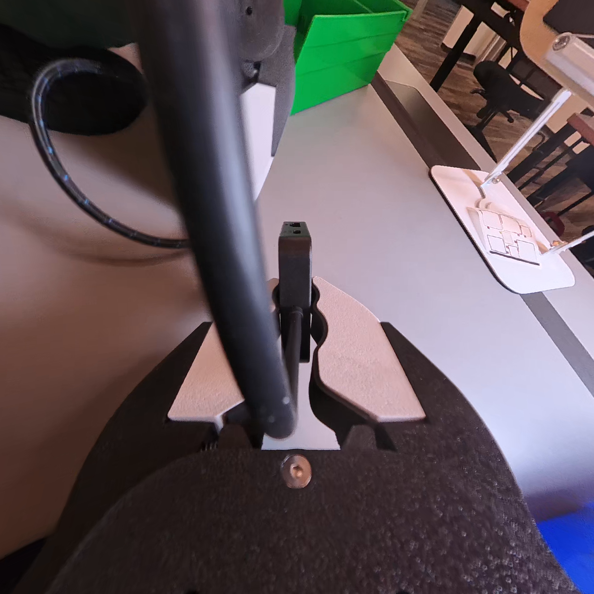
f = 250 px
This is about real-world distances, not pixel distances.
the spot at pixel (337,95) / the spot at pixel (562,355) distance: 47.2 cm
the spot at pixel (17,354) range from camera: 14.2 cm
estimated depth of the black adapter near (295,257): 9.6 cm
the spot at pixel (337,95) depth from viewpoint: 40.4 cm
